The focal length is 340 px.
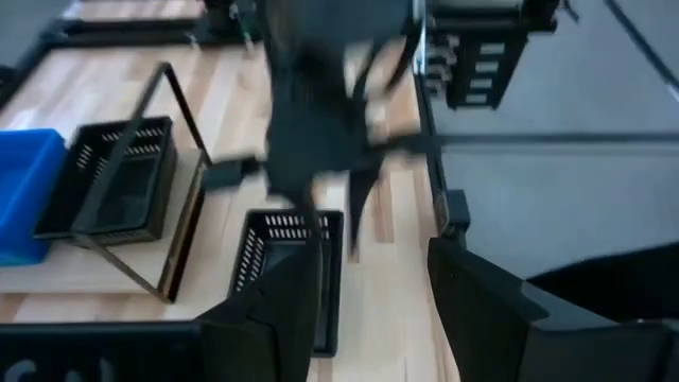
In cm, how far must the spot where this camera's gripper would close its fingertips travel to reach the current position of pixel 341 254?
29.2

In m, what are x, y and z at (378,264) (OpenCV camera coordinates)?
(0.042, 0.084, 0.411)

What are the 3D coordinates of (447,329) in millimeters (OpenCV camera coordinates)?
(28, 36, 92)

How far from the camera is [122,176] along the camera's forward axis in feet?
1.475

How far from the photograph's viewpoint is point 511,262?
4.109 ft

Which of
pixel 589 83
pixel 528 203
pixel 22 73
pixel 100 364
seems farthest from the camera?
pixel 589 83

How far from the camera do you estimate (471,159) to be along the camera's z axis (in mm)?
1536

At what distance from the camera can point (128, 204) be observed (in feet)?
1.394

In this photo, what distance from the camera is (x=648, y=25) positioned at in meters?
2.070

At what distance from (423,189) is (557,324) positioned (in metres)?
0.421

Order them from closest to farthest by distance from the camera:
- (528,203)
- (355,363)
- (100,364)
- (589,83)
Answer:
(100,364) → (355,363) → (528,203) → (589,83)

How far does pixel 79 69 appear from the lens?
0.655 meters

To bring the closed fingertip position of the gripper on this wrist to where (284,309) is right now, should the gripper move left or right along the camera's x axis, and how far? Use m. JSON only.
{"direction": "left", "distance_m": 0.021}

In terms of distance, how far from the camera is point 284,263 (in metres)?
0.085

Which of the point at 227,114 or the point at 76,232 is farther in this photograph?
the point at 227,114

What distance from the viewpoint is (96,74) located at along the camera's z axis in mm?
642

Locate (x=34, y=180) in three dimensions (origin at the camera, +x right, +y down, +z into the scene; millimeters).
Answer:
(-322, -14, 355)

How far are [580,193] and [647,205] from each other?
0.835ft

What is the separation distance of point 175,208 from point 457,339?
1.306 ft

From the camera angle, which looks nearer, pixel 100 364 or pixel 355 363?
pixel 100 364

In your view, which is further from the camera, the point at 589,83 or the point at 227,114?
the point at 589,83

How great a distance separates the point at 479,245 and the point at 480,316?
4.355 ft

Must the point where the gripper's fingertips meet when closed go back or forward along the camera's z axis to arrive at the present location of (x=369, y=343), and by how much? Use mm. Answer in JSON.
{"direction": "forward", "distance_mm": 252}

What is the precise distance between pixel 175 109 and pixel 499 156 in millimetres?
1373

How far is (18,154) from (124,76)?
0.932 feet

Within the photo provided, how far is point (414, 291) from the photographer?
391 mm

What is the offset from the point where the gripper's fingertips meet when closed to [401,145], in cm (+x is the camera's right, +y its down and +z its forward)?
(3.2, -5.4, 13.7)
